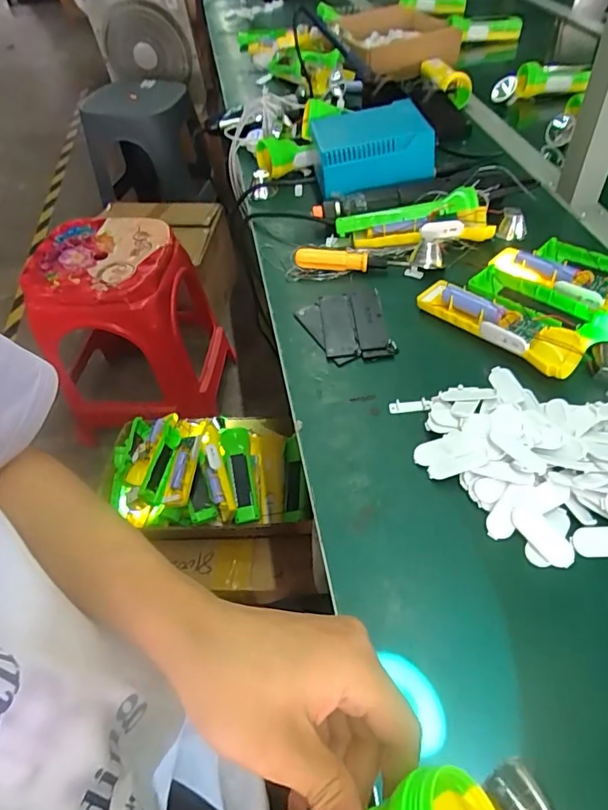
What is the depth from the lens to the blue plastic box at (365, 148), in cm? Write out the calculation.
Edge pixels: (316, 161), (435, 137)
Physical size across the view ≈ 15.2 cm
Apparent size = √((435 − 316)² + (161 − 137)²) = 121 px
Focal length ≈ 500 px
Distance from the camera = focal length × physical size / apparent size = 500 × 15.2 / 121 = 62.8 cm
